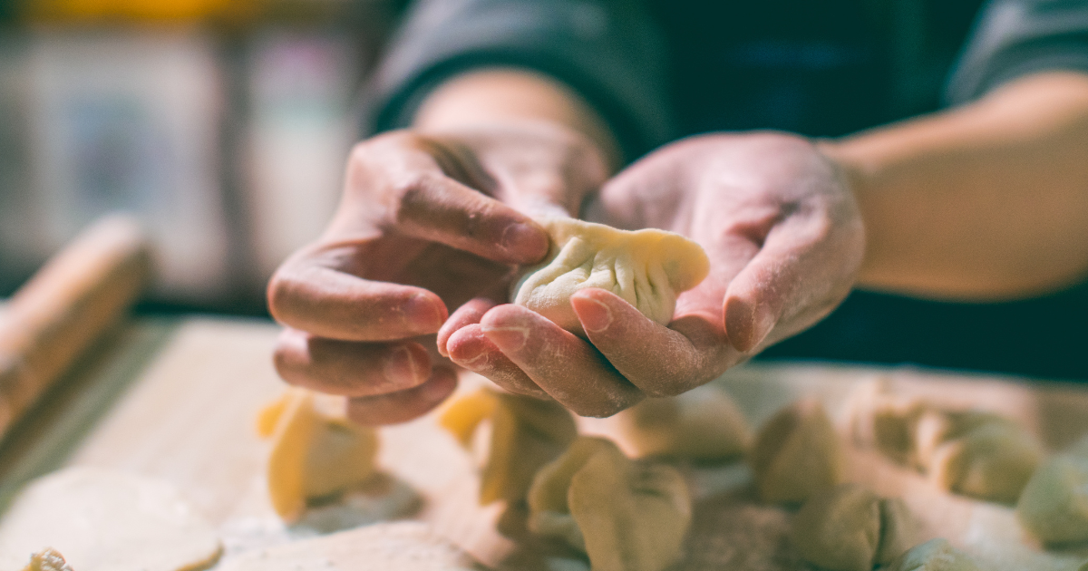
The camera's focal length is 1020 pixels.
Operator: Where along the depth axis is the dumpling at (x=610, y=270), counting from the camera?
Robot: 0.367 m
